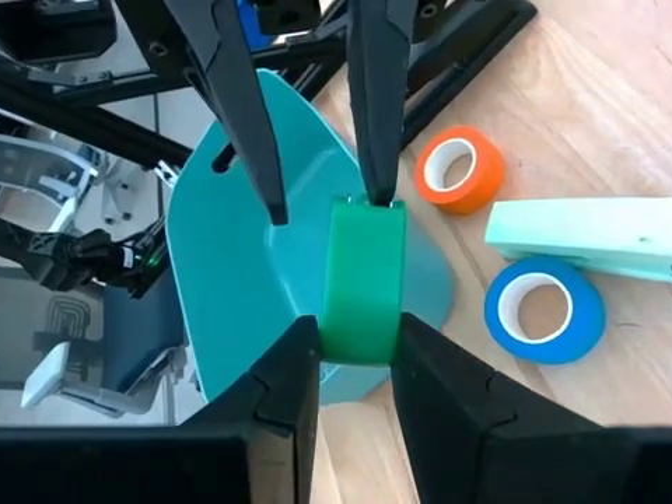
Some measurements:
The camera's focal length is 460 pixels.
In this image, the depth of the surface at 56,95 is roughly 43.8 cm.
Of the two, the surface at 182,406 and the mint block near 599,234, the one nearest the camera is the mint block near 599,234.
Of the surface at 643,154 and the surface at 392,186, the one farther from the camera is the surface at 643,154.
